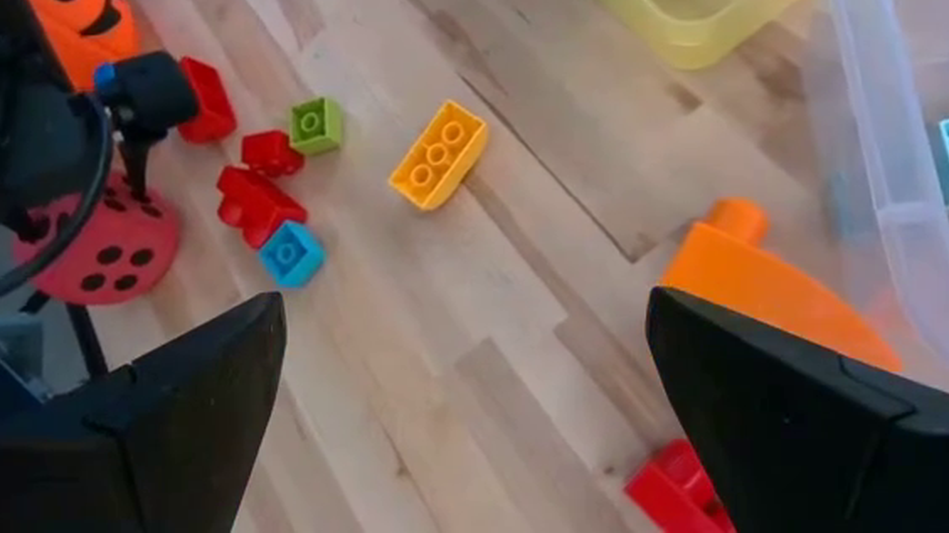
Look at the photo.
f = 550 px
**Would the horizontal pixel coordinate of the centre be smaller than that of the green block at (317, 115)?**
No.

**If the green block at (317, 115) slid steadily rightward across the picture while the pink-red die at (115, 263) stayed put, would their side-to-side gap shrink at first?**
No.

